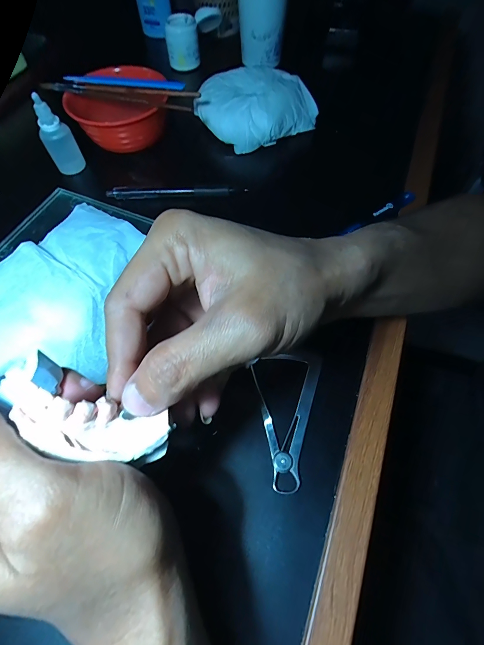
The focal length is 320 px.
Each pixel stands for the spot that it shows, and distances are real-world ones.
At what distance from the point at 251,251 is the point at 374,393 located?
6.24 inches

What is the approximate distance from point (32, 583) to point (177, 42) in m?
0.562

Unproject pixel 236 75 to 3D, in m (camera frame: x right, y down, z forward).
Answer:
(-0.007, -0.294, 0.387)

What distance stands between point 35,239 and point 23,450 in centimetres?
25.4

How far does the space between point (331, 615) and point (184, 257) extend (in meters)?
0.208

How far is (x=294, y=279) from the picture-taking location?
0.137 meters

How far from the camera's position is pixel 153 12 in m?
0.479

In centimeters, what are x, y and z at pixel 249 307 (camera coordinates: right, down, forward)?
(0.3, -0.5, 12.2)

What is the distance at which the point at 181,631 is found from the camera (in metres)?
0.120

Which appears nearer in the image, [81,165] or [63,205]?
[63,205]

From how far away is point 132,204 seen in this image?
0.347m

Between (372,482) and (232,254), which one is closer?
(232,254)

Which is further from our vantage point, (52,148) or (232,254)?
(52,148)

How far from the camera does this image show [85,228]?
296mm

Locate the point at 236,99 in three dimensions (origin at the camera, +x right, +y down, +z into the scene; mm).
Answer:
(-7, -246, 358)

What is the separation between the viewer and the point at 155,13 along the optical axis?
47.9cm

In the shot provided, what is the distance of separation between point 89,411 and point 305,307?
9.5 centimetres

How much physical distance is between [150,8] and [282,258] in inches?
22.40

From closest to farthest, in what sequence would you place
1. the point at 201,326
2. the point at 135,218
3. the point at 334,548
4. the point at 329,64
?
the point at 201,326 < the point at 334,548 < the point at 135,218 < the point at 329,64

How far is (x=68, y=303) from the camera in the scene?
0.252m

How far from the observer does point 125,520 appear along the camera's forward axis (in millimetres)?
112

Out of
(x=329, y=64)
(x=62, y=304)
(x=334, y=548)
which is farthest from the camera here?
(x=329, y=64)

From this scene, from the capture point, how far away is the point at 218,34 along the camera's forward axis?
0.511 metres
